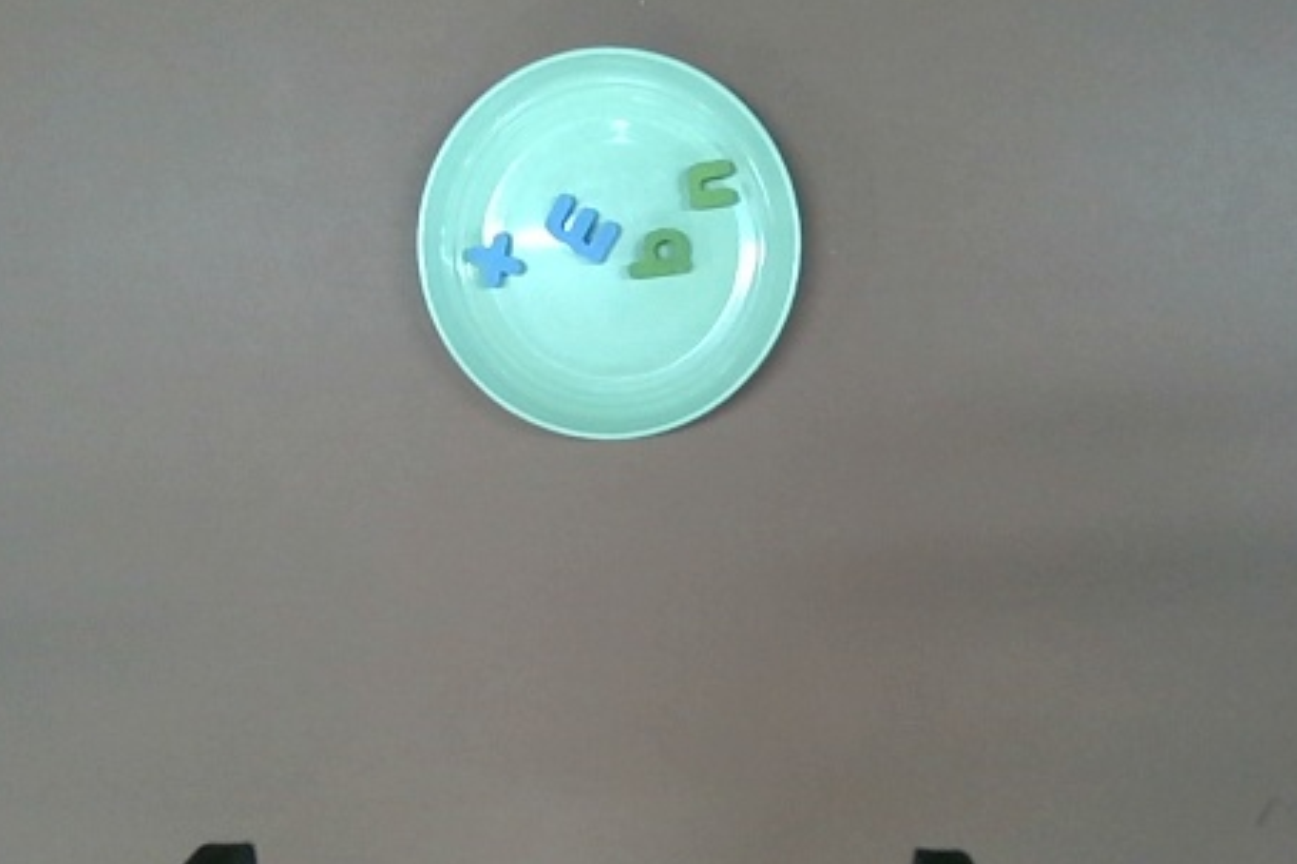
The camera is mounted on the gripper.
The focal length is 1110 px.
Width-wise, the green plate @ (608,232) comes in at 198 millimetres.
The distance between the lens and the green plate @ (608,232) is 590 millimetres.
